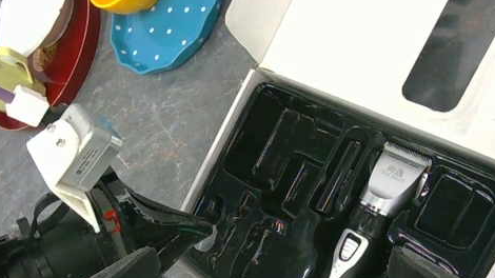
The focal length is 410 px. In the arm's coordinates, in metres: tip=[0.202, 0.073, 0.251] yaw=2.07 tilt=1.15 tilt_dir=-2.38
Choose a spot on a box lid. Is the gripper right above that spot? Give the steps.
Box lid: pixel (337, 18)
Going straight down, the gripper lands at: (402, 271)
Error right in the picture ≈ -0.037 m
Error up in the picture ≈ 0.220 m
Picture right, in the arm's axes = (cos(yaw), sin(yaw)) = (cos(2.07), sin(2.07)) = (-0.479, 0.878)
Picture up, in the arm's axes = (-sin(yaw), cos(yaw)) = (-0.878, -0.479)
Move = error right * picture right + error up * picture up = -0.037 * (-0.479, 0.878) + 0.220 * (-0.878, -0.479) = (-0.175, -0.138) m
Target = tip + move = (0.202, 0.073) + (-0.175, -0.138) = (0.027, -0.065) m
Length of the move = sqrt((-0.175)^2 + (-0.138)^2) = 0.223 m
Lined up (within 0.02 m)? 0.223 >= 0.02, so no
